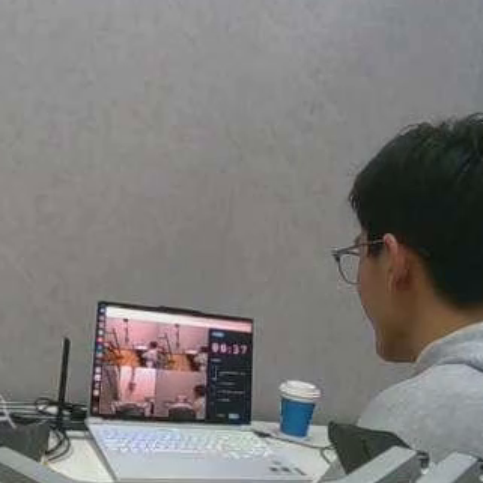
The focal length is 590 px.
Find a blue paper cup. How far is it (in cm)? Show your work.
Pixel: (300, 397)
Opposite edges: (300, 381), (300, 437)
Size in pixels = 437 - 381 = 56 px
True size ≈ 12.1 cm
Depth = focal length × true size / size in pixels = 590 × 12.1 / 56 = 127.5 cm
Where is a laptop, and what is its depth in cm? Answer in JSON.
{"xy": [170, 410], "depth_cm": 118.7}
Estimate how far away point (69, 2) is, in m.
1.283
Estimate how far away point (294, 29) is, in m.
1.409
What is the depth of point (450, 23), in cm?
150.5
